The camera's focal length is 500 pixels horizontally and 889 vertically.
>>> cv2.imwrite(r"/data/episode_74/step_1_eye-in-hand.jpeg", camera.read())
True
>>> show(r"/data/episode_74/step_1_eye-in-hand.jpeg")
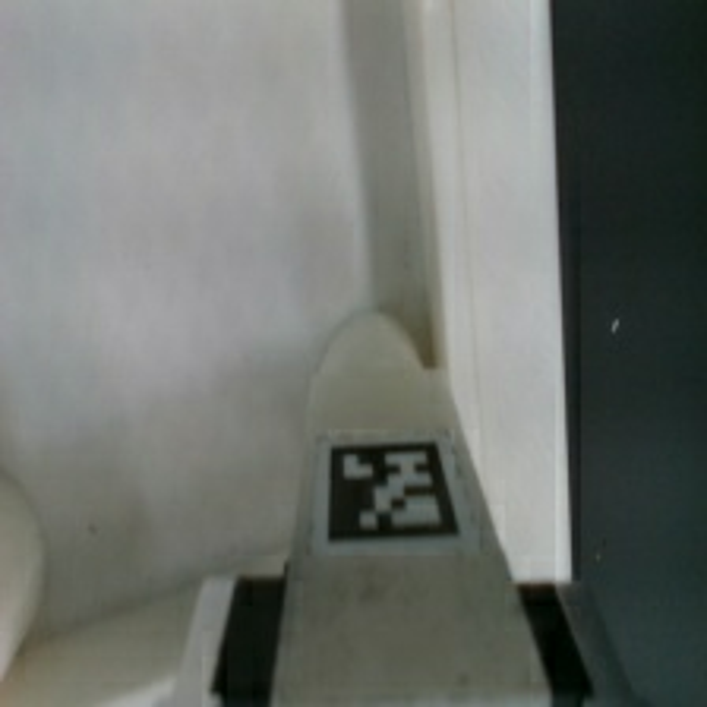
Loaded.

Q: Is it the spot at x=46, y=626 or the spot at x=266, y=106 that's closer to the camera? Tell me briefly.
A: The spot at x=266, y=106, by the look of it.
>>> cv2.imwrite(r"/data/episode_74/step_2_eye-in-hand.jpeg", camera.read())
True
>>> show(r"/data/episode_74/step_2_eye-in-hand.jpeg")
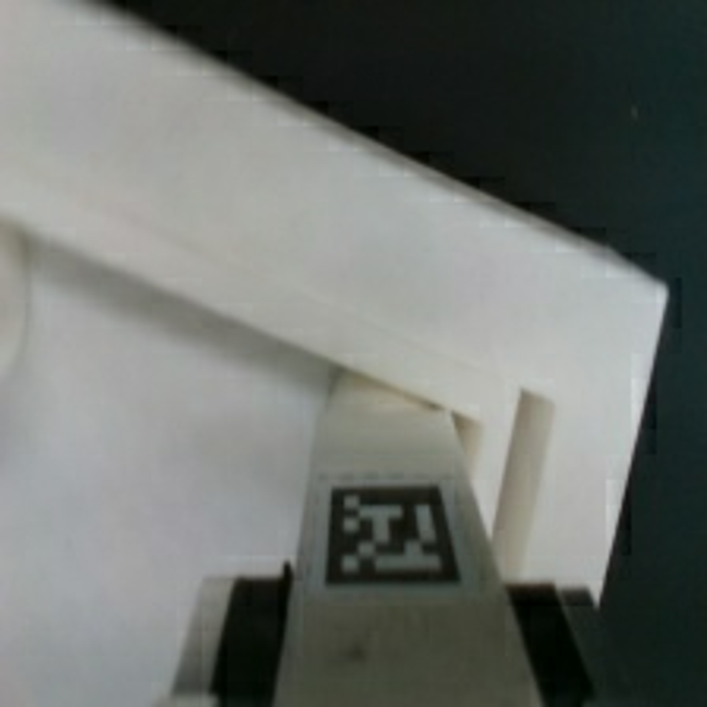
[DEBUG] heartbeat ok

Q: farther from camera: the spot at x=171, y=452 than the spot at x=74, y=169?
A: yep
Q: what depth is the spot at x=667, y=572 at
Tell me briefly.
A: Maybe 157 mm.
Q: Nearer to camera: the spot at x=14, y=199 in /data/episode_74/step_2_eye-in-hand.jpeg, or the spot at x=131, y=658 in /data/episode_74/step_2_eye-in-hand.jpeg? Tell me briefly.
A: The spot at x=14, y=199 in /data/episode_74/step_2_eye-in-hand.jpeg.
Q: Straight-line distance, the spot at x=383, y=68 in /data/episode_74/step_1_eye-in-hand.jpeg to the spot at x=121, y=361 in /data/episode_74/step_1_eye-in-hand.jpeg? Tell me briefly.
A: approx 89 mm
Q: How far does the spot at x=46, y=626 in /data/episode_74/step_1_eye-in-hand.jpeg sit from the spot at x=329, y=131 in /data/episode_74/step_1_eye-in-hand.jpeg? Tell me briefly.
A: Around 126 mm.
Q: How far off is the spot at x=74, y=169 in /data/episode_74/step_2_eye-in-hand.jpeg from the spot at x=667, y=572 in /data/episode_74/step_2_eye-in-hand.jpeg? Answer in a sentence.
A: My estimate is 177 mm.
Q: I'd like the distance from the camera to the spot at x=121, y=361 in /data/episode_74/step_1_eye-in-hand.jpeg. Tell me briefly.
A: Looks like 146 mm.
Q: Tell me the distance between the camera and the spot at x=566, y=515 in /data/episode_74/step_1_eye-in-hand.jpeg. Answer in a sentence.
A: I'd say 134 mm.
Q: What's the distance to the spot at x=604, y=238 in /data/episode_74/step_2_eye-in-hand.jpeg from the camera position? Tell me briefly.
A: Roughly 139 mm from the viewpoint.
